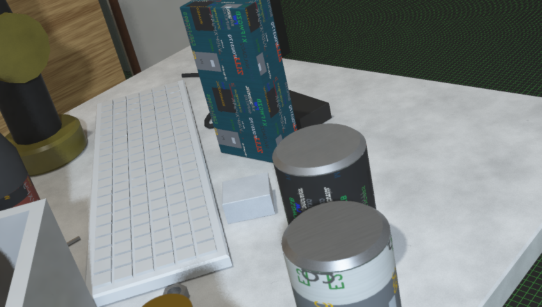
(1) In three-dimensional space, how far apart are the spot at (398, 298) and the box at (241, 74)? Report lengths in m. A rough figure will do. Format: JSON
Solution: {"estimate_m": 0.33}
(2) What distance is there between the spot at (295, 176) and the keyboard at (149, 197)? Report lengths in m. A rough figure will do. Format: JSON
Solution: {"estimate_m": 0.24}
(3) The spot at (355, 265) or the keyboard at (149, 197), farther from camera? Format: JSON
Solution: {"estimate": "keyboard at (149, 197)"}
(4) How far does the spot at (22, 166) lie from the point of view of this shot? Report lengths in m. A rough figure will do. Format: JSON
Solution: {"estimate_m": 0.54}
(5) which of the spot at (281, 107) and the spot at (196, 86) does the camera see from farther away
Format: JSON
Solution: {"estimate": "spot at (196, 86)"}
